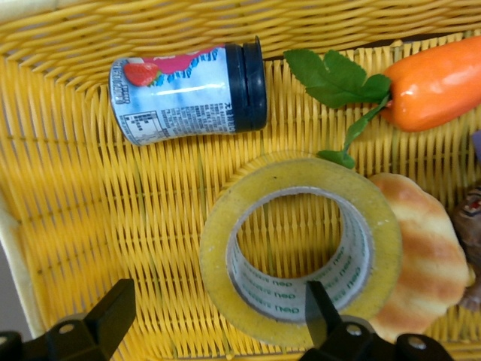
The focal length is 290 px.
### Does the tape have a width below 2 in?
No

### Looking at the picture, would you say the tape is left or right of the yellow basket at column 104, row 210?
Right

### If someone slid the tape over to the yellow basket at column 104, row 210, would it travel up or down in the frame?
Up

